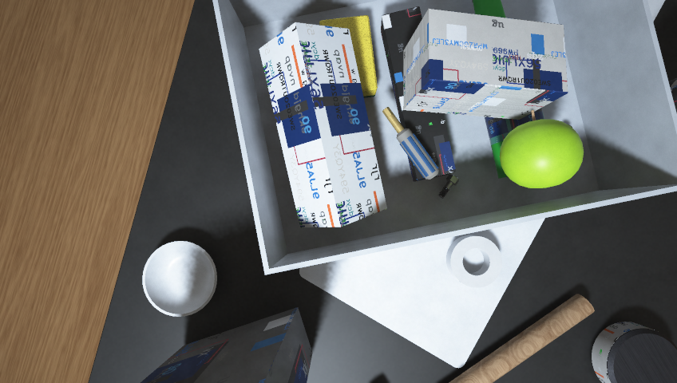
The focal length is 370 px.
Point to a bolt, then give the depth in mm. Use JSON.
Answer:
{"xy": [449, 185], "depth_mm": 441}

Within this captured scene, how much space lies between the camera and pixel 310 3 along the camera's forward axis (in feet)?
1.458

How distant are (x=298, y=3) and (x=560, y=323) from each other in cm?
48.2

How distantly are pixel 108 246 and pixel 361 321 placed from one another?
3.579 ft

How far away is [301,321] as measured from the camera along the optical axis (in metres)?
0.443

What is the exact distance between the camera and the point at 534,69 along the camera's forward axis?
321 millimetres

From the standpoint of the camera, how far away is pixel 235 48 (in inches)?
15.30

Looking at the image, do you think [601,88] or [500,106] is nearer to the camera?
[500,106]

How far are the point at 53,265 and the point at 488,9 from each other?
4.695 feet

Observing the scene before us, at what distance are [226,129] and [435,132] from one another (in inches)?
10.05

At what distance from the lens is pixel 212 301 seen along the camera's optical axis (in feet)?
1.482

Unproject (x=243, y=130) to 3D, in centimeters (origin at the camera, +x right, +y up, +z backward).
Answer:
(-8.9, 5.7, -34.7)

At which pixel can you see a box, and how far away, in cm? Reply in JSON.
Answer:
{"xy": [483, 65], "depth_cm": 31.4}

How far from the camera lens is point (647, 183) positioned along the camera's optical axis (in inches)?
15.01

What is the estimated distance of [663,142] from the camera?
35.4 cm

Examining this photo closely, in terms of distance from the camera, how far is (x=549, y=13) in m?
0.465

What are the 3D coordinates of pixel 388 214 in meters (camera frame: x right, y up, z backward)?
(0.061, -0.028, -0.453)

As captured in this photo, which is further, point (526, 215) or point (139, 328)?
point (139, 328)

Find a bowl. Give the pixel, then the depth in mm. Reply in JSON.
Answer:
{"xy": [180, 278], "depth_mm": 450}

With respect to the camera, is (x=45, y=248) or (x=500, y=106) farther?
(x=45, y=248)
